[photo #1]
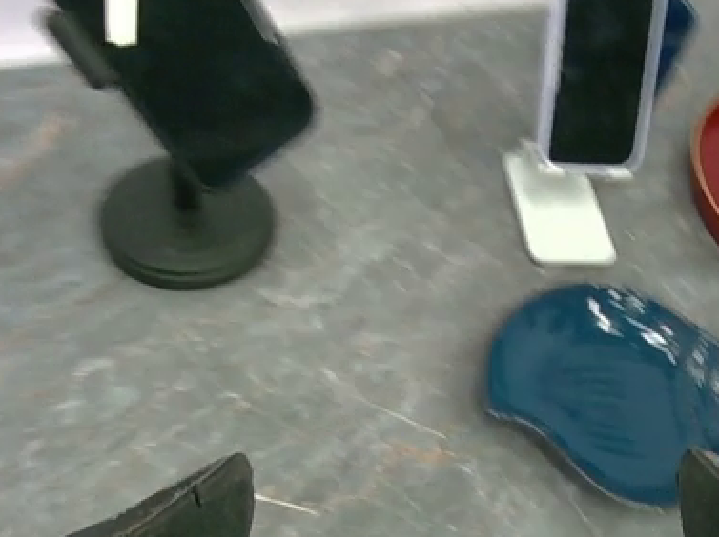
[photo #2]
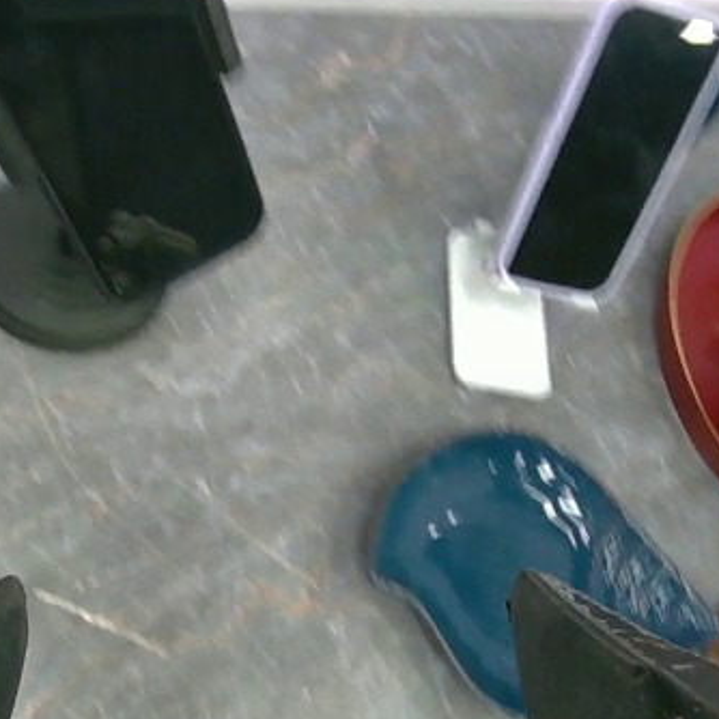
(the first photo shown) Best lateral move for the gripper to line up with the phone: right.
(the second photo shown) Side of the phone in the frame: left.
